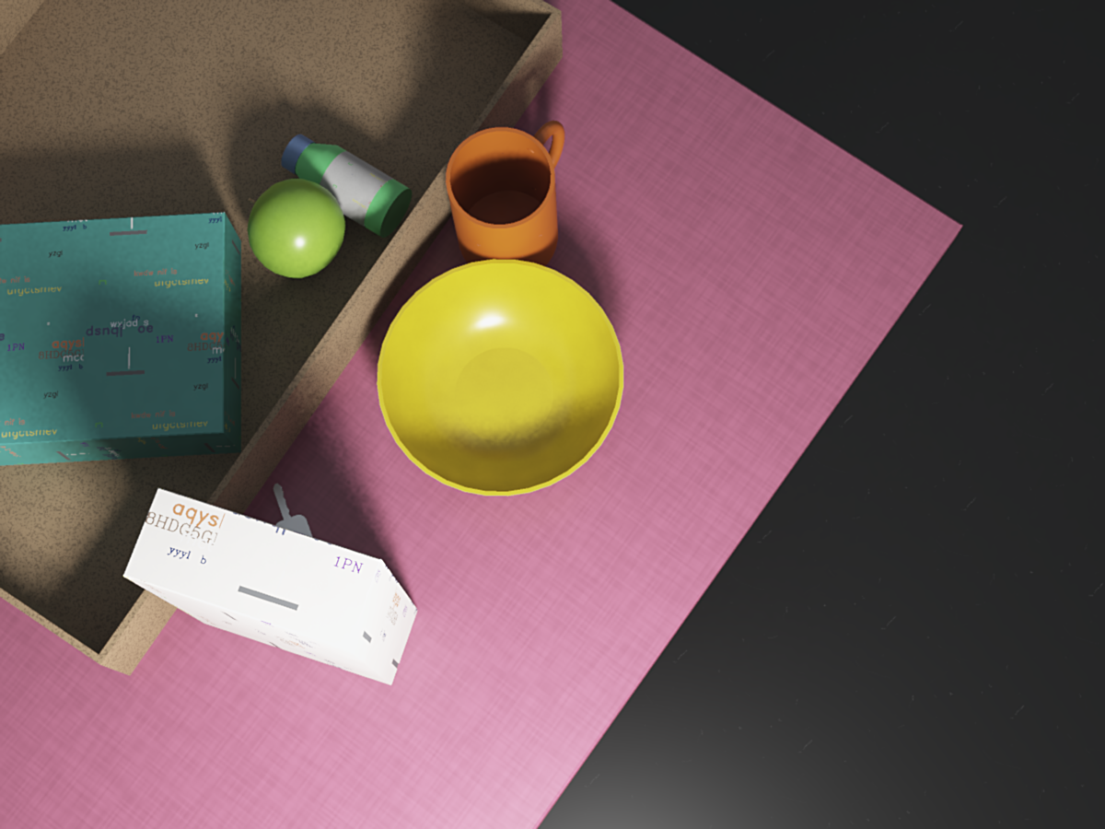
depth of the bottle seen at x=350, y=183 (centimeters) = 124
depth of the box seen at x=273, y=585 (centimeters) = 99
depth of the surface at x=95, y=508 (centimeters) = 123
depth of the bowl seen at x=500, y=377 (centimeters) = 124
depth of the mug seen at x=505, y=193 (centimeters) = 128
depth of the surface at x=373, y=533 (centimeters) = 122
